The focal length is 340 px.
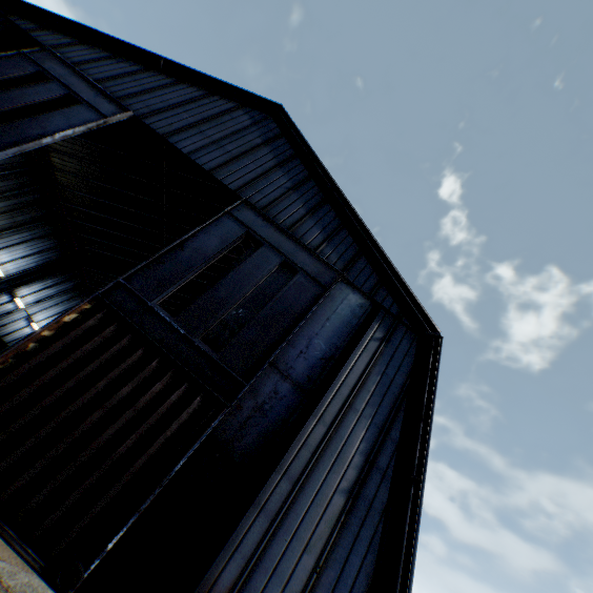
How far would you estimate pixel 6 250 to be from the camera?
923 inches

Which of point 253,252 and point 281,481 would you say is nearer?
point 281,481

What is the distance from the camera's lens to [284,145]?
15.6 meters

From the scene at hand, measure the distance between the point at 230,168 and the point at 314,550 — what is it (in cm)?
1277

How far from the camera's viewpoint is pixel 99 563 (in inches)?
238

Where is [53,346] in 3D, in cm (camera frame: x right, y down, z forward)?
(-572, 118, 772)

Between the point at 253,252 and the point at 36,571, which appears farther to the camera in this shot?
the point at 253,252

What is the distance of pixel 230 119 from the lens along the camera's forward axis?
15374mm

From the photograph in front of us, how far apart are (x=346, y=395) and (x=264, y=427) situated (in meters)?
2.63

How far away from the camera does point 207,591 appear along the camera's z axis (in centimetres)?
634

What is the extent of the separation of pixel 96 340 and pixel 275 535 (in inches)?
245

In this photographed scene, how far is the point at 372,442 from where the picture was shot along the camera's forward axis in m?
9.15

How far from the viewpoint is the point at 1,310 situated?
26927mm

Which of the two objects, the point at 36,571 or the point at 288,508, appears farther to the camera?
the point at 288,508

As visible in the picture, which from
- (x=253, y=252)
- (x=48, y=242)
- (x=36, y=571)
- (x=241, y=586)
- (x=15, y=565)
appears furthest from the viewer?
(x=48, y=242)

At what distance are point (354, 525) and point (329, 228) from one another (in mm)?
9882

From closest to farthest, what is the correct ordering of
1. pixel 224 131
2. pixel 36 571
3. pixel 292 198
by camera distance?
pixel 36 571 < pixel 292 198 < pixel 224 131

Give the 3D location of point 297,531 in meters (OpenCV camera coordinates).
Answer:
(0.01, 5.34, 7.40)

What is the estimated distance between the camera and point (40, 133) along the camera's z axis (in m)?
11.2

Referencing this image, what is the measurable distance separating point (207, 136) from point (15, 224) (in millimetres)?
17492

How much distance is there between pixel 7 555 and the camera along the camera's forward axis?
17.1ft

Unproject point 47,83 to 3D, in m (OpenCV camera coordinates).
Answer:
(-9.21, -7.84, 12.60)

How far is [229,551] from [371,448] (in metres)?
4.29
